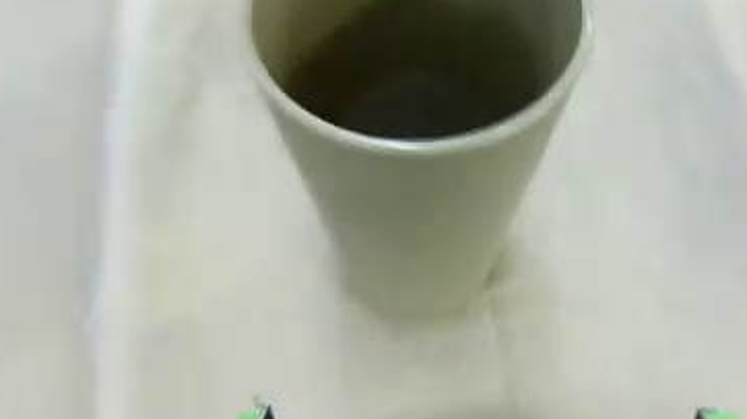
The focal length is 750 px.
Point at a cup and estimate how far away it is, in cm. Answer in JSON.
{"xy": [417, 31], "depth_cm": 24.1}
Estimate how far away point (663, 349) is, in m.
0.301
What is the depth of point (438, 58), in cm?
25.2
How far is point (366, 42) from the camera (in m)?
0.239
